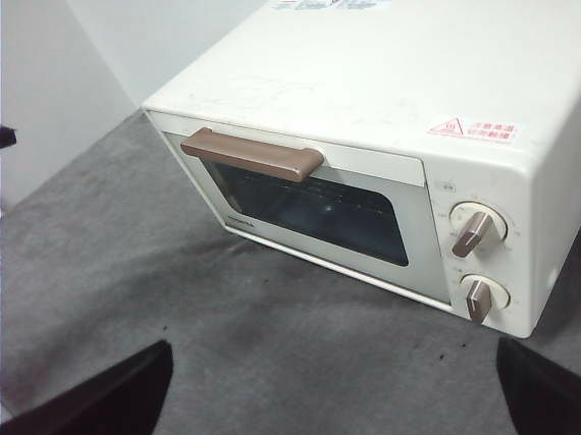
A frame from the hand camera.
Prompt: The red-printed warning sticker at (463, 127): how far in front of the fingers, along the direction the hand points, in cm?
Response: Estimated 17.4 cm.

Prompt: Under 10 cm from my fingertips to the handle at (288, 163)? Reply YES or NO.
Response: NO

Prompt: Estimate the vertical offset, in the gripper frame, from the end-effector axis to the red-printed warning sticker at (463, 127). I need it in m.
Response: Move 0.037 m up.

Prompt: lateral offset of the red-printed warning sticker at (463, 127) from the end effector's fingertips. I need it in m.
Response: It comes to 0.075 m right.

